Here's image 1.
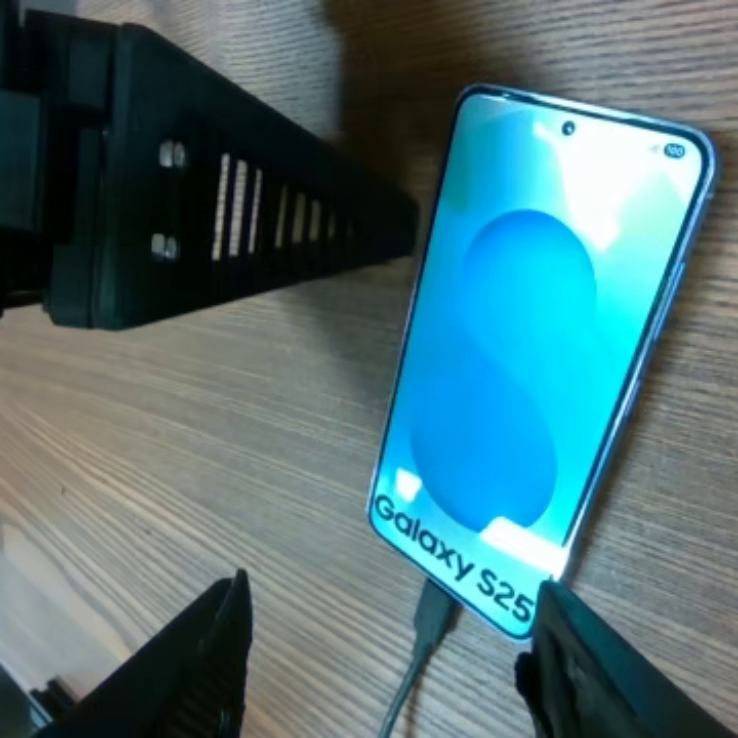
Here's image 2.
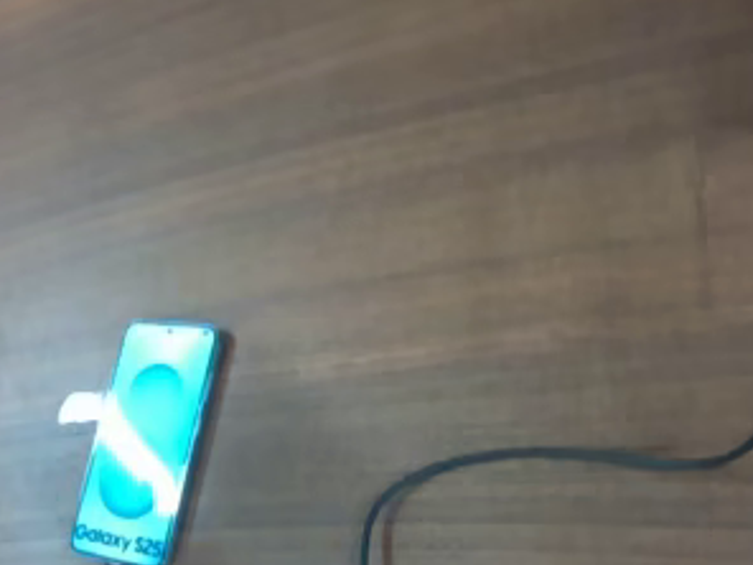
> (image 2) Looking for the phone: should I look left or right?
Left.
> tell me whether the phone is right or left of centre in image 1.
Right.
